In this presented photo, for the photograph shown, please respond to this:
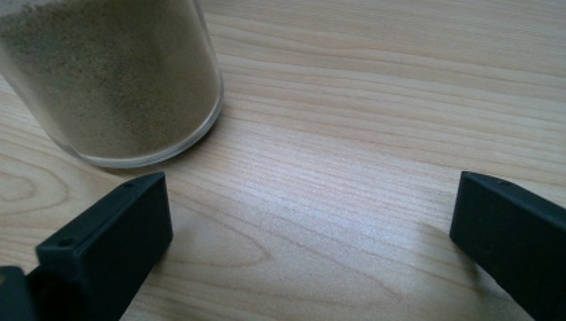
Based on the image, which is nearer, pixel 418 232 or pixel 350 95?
pixel 418 232

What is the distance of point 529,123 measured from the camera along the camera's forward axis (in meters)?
0.165

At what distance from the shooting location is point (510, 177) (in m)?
0.145

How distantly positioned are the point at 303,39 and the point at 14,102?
204 mm

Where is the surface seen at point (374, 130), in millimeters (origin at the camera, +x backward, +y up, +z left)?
(-167, 17, -53)

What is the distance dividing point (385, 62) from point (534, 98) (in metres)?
0.092

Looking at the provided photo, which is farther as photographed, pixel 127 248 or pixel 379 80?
pixel 379 80

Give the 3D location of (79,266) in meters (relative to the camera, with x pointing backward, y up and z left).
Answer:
(-0.061, -0.022, 0.043)

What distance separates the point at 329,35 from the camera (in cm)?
22.4

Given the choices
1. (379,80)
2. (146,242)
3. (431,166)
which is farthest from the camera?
(379,80)

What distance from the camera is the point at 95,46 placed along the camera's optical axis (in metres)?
0.103

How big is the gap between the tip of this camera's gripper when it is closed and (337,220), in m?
0.036

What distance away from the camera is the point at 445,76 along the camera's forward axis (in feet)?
0.627

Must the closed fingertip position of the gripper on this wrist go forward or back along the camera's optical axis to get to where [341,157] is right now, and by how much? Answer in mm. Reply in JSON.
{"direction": "forward", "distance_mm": 44}

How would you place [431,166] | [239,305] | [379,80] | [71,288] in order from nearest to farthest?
[71,288] → [239,305] → [431,166] → [379,80]

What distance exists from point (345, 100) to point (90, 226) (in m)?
0.151

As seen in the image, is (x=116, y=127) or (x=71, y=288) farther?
(x=116, y=127)

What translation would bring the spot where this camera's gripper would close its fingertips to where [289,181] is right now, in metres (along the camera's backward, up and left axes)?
(-0.037, -0.004, 0.006)

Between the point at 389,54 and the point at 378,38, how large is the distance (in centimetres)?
2.0

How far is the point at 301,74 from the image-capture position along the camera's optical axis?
198 millimetres

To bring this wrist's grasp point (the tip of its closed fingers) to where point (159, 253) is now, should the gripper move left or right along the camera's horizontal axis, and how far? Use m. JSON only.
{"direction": "left", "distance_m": 0.049}

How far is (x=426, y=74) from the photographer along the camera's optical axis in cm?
19.4

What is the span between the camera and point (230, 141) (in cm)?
16.6

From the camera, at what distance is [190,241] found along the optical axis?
13.2 centimetres

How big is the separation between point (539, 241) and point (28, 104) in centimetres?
18.4

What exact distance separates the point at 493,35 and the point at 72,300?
0.286 metres

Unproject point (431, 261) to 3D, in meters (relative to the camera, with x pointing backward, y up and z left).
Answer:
(-0.123, -0.043, -0.064)
